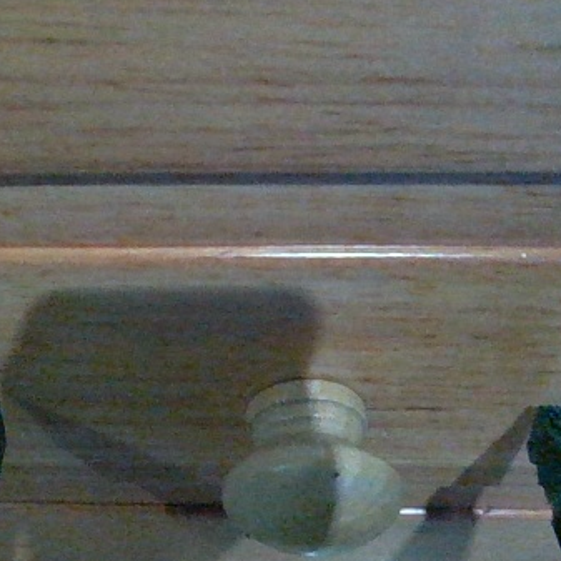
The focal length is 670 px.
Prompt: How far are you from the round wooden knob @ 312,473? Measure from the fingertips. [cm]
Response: 1.7 cm

